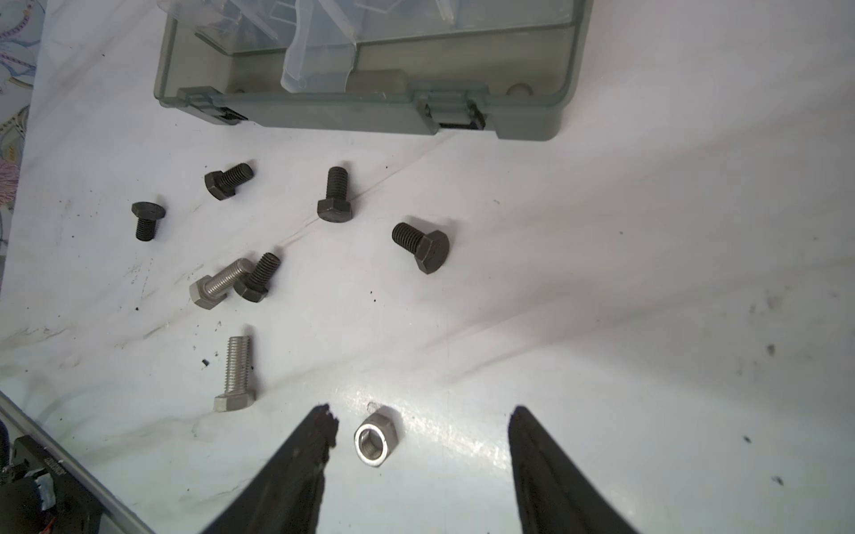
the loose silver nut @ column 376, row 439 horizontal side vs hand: left
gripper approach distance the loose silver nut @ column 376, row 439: 5.8 cm
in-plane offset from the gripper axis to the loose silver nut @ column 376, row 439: 2.4 cm to the left, 9.9 cm down
